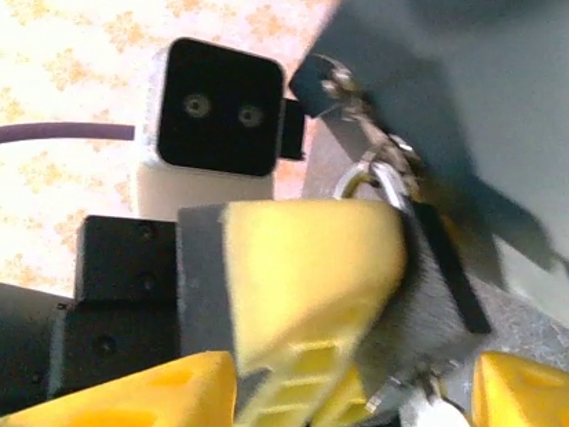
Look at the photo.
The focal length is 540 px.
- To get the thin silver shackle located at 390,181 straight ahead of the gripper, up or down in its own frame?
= up
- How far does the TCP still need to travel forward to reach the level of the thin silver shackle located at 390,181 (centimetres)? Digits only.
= 3.1
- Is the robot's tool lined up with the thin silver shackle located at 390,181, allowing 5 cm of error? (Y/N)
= Y
